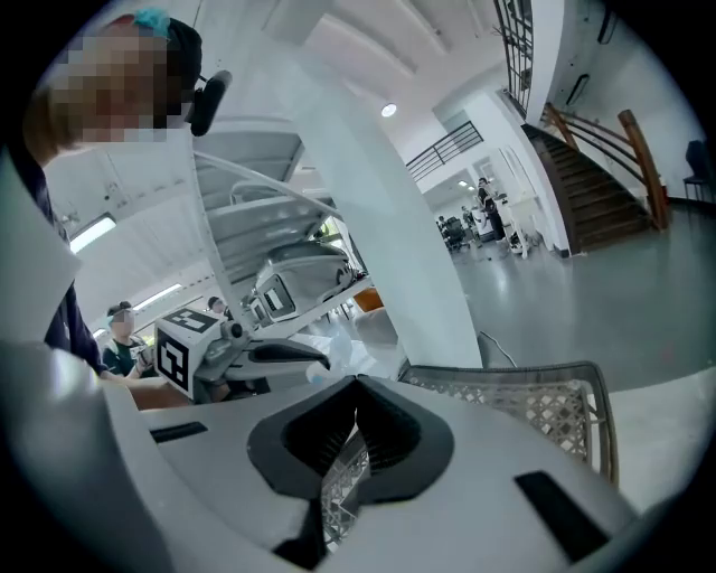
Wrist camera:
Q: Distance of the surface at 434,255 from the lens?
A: 20.8 inches
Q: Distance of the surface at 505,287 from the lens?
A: 57.5 inches
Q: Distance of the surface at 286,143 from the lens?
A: 26.6 inches
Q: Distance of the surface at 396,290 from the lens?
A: 22.0 inches
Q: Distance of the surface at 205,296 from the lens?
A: 138.0 inches
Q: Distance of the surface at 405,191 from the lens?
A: 20.0 inches
